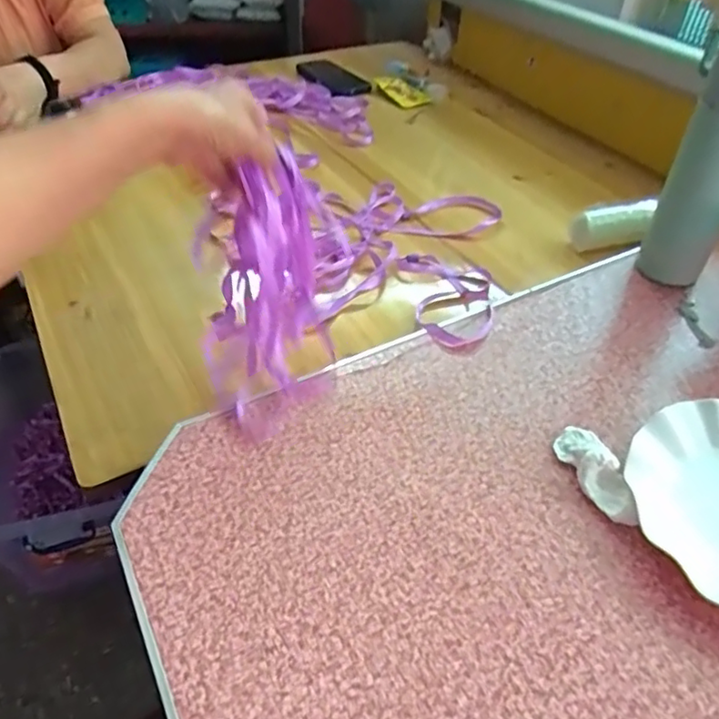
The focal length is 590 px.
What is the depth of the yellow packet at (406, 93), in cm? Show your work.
Edges: (375, 78), (425, 105)
Actual span ≈ 10.0 cm
Apparent span = √((425 - 375)² + (105 - 78)²) = 57 px
Depth = focal length × actual span / apparent span = 590 × 10.0 / 57 = 103.5 cm
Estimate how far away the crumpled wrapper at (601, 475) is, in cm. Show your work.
Edges: (564, 428), (637, 525)
Actual span ≈ 9.3 cm
Apparent span = √((637 - 564)² + (525 - 428)²) = 121 px
Depth = focal length × actual span / apparent span = 590 × 9.3 / 121 = 45.3 cm
